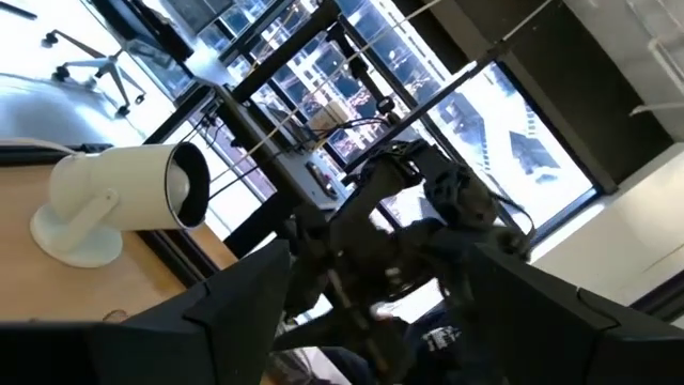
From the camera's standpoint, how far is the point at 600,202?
306.6 cm

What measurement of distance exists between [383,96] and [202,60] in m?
1.27

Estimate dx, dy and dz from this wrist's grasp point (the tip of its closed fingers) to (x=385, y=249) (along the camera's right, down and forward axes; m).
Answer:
(0.026, 0.030, 0.207)

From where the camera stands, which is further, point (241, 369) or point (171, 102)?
point (171, 102)

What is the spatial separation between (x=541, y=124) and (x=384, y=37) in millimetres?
1631

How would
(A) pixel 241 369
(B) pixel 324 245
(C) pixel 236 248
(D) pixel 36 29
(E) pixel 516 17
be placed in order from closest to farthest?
(A) pixel 241 369
(B) pixel 324 245
(C) pixel 236 248
(D) pixel 36 29
(E) pixel 516 17

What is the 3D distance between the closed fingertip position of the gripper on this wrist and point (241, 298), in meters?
0.05

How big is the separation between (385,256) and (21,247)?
39.7 centimetres

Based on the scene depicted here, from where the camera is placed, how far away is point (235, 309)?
0.07 m

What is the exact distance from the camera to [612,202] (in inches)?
116.00

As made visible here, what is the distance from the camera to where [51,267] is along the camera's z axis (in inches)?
15.34

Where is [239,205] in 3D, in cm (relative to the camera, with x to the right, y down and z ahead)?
(-80.9, 7.7, 265.7)

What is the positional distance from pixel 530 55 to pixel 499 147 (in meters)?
0.81

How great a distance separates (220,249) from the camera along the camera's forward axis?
678 mm

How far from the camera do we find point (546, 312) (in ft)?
0.23

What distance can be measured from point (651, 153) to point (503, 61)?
1.52m

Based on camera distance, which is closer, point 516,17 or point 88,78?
point 88,78

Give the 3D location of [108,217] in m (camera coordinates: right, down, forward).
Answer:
(-0.273, 0.025, 0.395)

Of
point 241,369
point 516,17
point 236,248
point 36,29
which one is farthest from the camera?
point 516,17

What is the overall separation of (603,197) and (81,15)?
4.75 meters

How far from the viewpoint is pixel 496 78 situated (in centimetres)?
310.5

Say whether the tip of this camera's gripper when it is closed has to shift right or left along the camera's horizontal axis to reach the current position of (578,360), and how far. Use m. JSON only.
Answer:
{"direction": "right", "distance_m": 0.032}

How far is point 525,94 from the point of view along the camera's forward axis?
9.990ft

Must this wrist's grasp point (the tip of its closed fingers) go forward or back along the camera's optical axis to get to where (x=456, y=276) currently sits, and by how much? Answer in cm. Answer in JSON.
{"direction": "forward", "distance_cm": 17.7}

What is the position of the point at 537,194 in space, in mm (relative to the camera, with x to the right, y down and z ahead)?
(1804, -17, 3235)

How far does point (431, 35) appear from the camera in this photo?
3.03 meters

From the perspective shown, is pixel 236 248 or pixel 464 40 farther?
pixel 464 40
